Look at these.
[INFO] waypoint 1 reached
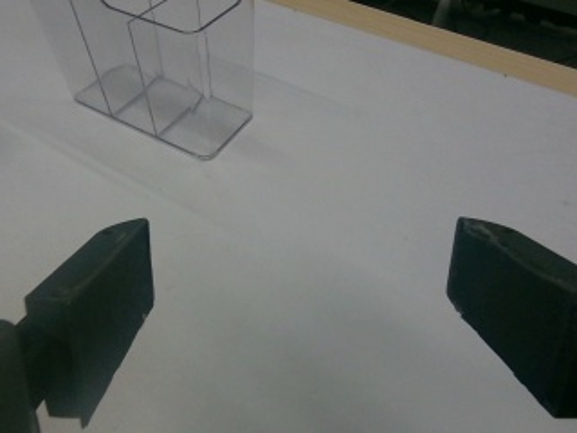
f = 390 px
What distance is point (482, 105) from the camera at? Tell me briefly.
Close to 30.9 cm.
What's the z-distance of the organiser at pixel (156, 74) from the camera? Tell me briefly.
21.7 cm, roughly.
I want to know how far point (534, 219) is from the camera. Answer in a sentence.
Its depth is about 24.2 cm.
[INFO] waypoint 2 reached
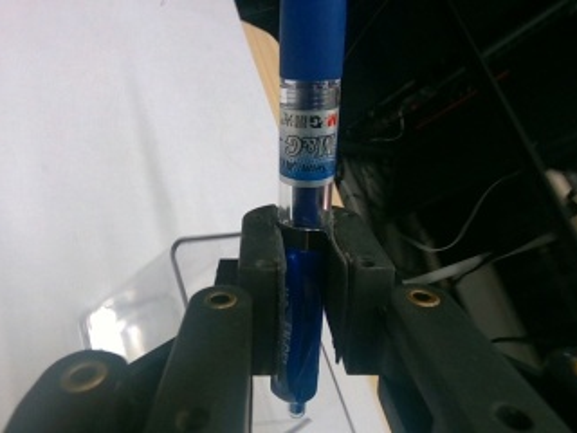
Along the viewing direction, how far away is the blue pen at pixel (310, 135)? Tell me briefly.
8.7 cm.
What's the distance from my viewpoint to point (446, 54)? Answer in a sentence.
I'd say 139.6 cm.
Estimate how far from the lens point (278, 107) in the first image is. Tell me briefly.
Roughly 29.2 cm from the viewpoint.
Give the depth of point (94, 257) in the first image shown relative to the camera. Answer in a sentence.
It's 7.5 cm away.
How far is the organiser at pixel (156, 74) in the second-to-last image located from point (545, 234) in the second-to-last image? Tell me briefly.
Somewhere around 24.2 cm.
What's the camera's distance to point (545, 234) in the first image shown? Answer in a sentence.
It's about 23.5 cm away.
